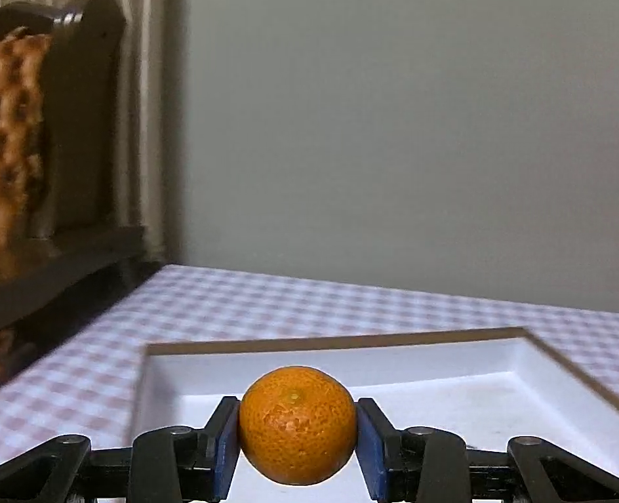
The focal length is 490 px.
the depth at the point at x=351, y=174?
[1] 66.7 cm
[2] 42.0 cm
[1] 66.7 cm
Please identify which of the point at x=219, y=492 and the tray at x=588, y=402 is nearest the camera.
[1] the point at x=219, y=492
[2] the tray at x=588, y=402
[1] the point at x=219, y=492
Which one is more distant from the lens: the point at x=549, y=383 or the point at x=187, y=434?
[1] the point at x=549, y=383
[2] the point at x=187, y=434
[1] the point at x=549, y=383
